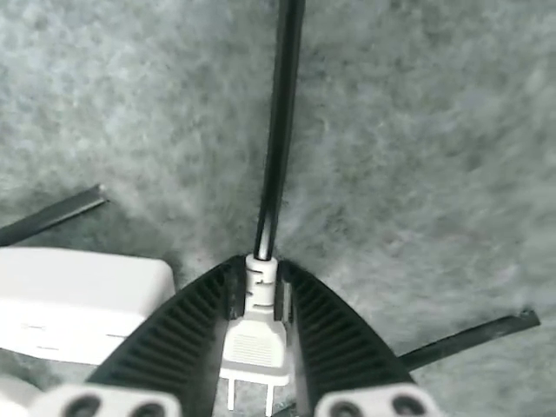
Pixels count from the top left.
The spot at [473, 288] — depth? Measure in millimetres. 119 mm
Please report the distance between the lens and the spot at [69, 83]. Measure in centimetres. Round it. 10 cm
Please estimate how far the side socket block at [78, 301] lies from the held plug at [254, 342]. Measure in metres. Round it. 0.05 m
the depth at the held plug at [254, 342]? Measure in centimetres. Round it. 12 cm
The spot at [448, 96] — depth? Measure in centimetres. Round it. 10 cm
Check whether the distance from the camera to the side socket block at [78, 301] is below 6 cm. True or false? false
